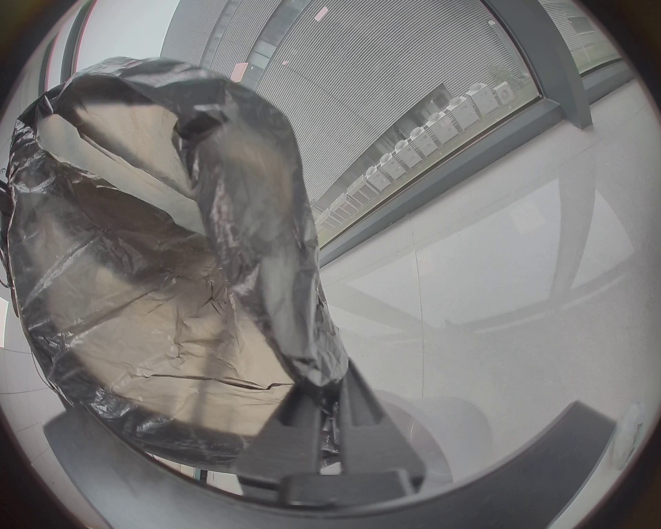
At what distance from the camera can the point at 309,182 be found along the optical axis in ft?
2.181
